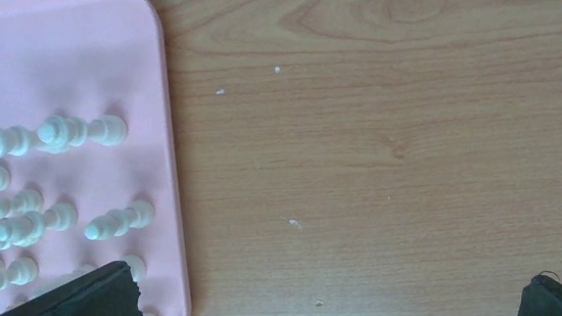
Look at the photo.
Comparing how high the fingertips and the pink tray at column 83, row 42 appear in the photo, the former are lower.
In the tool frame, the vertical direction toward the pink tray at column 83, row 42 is up.
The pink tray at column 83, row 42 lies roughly 23 cm from the fingertips.
